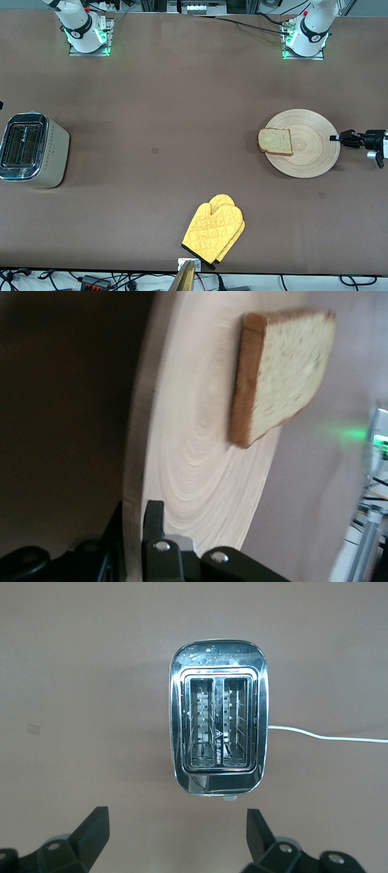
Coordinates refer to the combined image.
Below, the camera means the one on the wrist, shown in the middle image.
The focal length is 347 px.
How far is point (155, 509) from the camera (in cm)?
15.1
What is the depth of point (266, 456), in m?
0.340
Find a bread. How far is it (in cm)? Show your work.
Location: (283, 373)
Edges: (274, 426), (291, 309)
Span in pixels = √((291 - 274)² + (426 - 309)²) = 118 px
Actual span ≈ 9.6 cm
Depth = focal length · actual span / span in pixels = 347 · 9.6 / 118 = 28.2 cm
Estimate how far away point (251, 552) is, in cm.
41.5
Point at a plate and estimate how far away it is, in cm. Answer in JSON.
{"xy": [211, 351], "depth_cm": 21.4}
